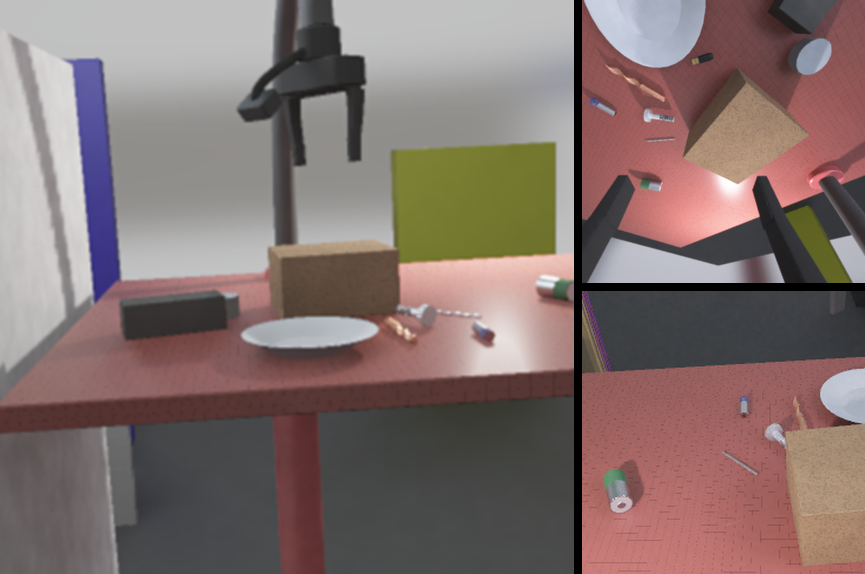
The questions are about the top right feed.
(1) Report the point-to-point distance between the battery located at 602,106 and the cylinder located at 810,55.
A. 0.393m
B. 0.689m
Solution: A.
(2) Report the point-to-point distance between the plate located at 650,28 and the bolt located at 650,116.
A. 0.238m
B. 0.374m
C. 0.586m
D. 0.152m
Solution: D.
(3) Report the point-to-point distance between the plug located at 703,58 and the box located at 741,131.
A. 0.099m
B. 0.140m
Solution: B.
